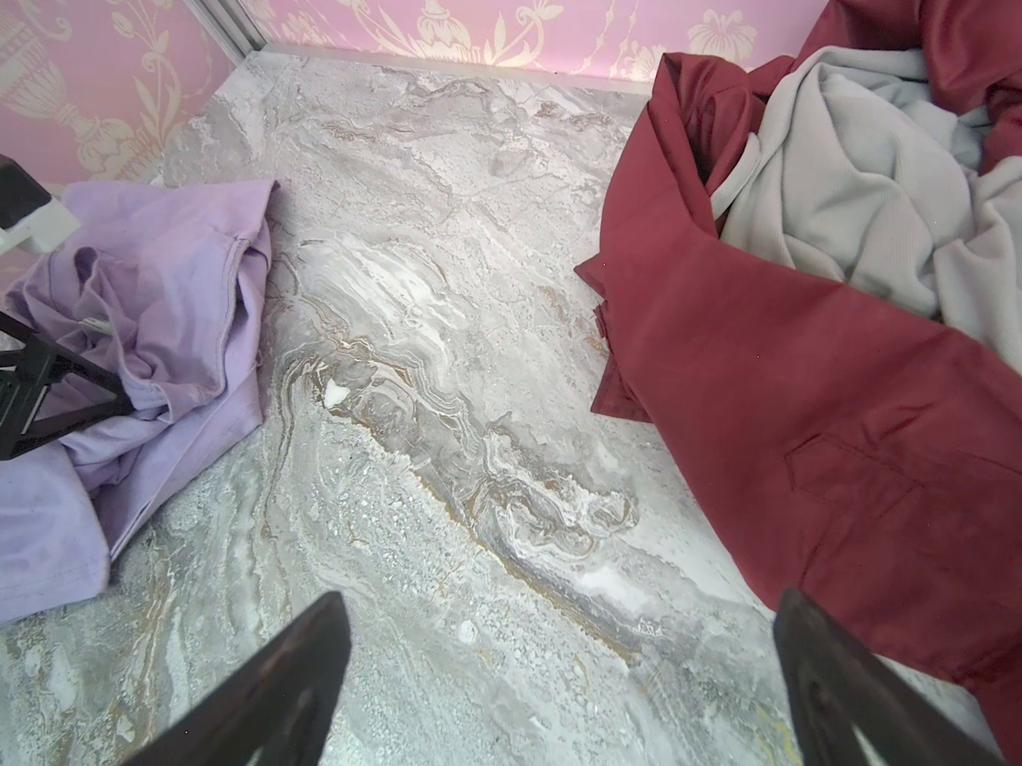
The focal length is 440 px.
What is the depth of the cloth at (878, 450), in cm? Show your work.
Real size ≈ 13.0 cm
Opposite edges: (746, 581), (984, 346)
Size in pixels = √((984 − 746)² + (581 − 346)²) = 334 px
Distance from the camera = focal length × real size / size in pixels = 440 × 13.0 / 334 = 17.1 cm
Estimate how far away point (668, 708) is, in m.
0.206
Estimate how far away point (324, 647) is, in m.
0.085
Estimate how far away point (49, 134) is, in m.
0.458
